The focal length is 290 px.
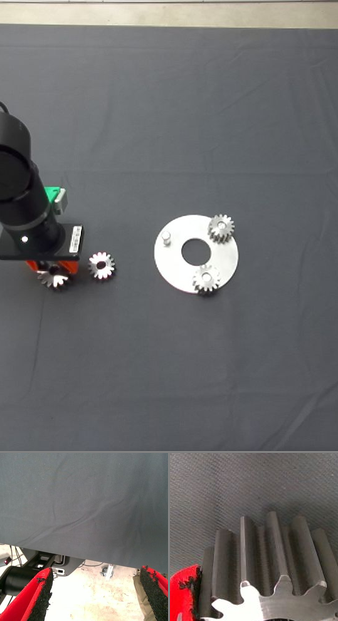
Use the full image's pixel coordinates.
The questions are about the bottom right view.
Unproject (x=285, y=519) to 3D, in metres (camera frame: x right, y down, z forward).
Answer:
(0.012, -0.007, 0.112)

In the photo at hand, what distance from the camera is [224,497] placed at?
10.5 cm

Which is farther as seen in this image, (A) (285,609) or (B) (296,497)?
(B) (296,497)

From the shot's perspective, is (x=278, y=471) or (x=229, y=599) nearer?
(x=229, y=599)

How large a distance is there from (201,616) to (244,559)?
0.019m

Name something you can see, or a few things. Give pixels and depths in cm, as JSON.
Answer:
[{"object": "larger gear", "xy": [275, 605], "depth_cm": 7.9}]

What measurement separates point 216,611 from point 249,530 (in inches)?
1.02

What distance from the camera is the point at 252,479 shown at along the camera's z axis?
0.331 ft

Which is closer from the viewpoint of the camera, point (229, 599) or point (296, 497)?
point (229, 599)

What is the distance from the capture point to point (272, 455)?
9.6cm

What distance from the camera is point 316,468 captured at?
0.326 feet

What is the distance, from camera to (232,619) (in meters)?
0.082

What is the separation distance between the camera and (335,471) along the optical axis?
0.329 ft

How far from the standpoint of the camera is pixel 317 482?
0.102 meters

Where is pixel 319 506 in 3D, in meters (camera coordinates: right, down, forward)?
(0.024, -0.012, 0.109)

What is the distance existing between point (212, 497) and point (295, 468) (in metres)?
0.031

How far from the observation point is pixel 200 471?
99mm
